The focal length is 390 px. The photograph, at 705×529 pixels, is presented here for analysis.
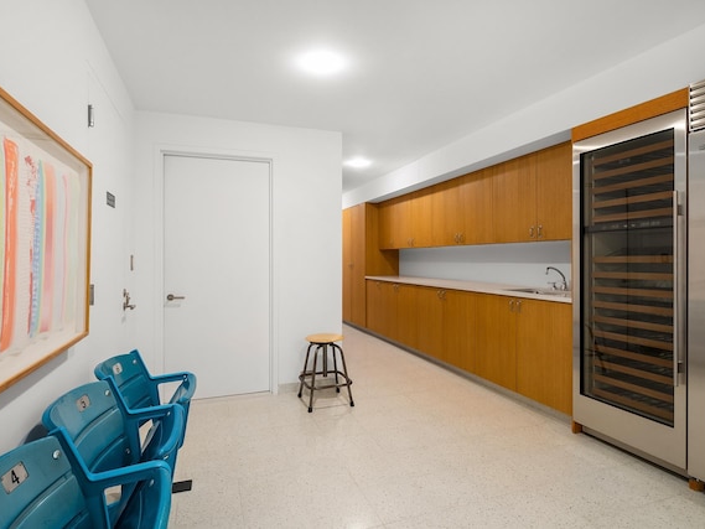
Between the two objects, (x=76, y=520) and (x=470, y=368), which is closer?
(x=76, y=520)

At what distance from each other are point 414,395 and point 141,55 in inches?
135

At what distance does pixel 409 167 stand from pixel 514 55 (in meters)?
2.72

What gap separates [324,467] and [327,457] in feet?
0.39

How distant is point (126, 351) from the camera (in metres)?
2.92

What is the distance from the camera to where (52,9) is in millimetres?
1487

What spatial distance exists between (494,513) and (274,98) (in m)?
3.17

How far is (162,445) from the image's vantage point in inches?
58.4

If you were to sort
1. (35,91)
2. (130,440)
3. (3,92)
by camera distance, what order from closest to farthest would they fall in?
(3,92), (35,91), (130,440)

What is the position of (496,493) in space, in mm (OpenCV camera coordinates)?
(787, 1257, 2128)

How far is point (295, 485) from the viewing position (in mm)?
2205

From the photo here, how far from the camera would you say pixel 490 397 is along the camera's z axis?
362 cm

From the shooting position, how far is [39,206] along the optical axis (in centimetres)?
129

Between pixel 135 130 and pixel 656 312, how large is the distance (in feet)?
13.4

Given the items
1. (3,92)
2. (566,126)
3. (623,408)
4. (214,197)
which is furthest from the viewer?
(214,197)

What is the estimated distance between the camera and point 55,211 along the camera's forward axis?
55.9 inches

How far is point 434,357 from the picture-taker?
4621 mm

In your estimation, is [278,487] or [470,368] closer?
[278,487]

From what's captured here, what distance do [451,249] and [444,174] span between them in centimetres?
129

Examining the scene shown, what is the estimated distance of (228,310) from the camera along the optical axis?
3614 mm

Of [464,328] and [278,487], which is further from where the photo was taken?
[464,328]

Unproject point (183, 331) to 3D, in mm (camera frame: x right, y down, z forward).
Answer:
(-1534, 607, 3483)

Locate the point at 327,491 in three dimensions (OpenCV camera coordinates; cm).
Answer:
(-14, 126, 215)
